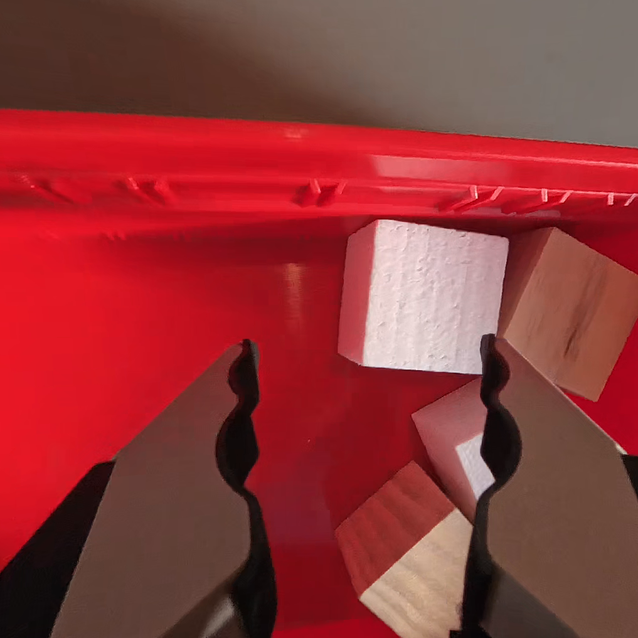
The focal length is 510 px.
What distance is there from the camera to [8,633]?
0.063 m

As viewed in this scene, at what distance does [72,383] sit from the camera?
0.692 feet

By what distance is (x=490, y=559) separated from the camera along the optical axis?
6.6 centimetres

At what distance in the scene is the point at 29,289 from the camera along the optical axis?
0.207 metres

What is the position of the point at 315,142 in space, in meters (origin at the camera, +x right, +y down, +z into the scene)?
(0.001, -0.037, 0.117)

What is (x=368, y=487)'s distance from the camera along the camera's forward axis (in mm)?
229

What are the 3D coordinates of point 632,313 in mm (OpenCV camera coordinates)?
(123, -1, 185)

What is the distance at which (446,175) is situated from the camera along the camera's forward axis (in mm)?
134

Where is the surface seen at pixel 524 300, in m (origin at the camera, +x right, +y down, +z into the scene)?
(0.076, -0.005, 0.178)

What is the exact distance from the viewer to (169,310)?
0.701 ft

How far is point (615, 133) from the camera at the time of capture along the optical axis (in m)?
0.233

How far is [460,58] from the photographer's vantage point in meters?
0.223
